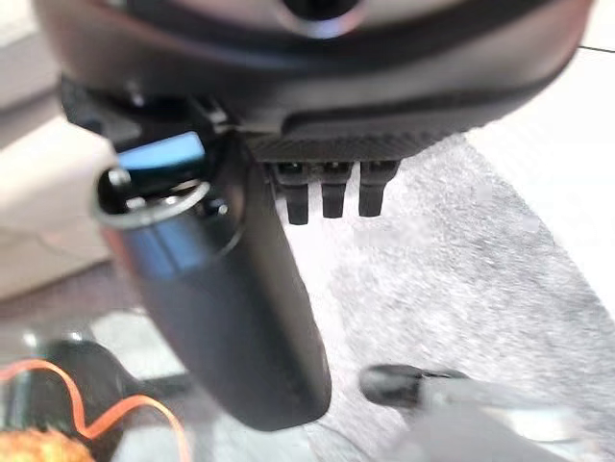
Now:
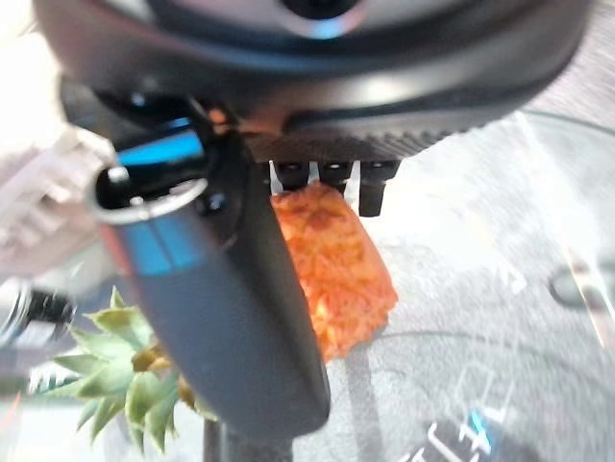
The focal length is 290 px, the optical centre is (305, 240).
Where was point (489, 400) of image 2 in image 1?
out of view
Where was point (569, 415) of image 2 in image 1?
out of view
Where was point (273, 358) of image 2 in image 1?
on the gripper
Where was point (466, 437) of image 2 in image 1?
out of view
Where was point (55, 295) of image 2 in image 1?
out of view
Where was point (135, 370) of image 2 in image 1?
out of view
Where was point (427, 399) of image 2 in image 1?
out of view
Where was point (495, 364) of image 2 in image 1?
out of view
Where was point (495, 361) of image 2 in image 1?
out of view
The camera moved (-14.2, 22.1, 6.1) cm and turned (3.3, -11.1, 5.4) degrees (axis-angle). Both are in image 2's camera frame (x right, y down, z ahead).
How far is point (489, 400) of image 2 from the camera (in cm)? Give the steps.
Same point in image 1: out of view, so can't triangulate
Depth by eye ≈ 15.2 cm
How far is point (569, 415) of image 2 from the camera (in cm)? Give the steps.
Same point in image 1: out of view, so can't triangulate
Depth by eye ≈ 13.6 cm
